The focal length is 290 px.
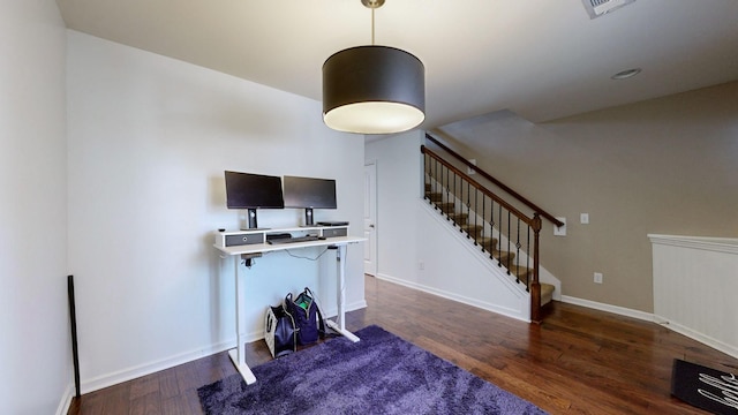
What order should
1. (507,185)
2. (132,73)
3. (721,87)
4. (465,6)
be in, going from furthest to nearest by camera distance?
(507,185) > (721,87) > (132,73) > (465,6)

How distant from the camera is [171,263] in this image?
2.25 meters

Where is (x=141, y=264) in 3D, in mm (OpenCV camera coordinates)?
(-1659, 416, 2137)

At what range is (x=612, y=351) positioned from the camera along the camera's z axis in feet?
8.14

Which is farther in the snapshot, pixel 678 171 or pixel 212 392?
pixel 678 171

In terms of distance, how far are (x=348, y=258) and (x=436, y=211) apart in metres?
1.46

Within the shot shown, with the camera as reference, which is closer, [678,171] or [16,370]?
[16,370]

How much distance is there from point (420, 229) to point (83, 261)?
11.5ft

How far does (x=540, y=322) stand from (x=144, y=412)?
11.2 feet

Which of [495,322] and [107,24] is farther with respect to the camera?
[495,322]

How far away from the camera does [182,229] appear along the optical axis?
230cm

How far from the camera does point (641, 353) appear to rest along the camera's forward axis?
2441 millimetres

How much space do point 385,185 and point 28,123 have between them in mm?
3860

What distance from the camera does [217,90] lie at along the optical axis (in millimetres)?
2486

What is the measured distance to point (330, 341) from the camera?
8.61 feet

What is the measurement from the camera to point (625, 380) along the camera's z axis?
2.06m

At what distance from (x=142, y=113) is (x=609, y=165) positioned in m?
4.65

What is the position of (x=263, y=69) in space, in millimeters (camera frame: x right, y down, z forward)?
(-881, -1150, 2449)

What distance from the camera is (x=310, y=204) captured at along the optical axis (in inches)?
110

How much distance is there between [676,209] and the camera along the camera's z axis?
3.02m

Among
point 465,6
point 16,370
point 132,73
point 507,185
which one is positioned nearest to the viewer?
point 16,370

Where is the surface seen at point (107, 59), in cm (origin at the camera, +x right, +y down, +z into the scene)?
(-182, -103, 204)

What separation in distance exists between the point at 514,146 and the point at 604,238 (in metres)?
1.57
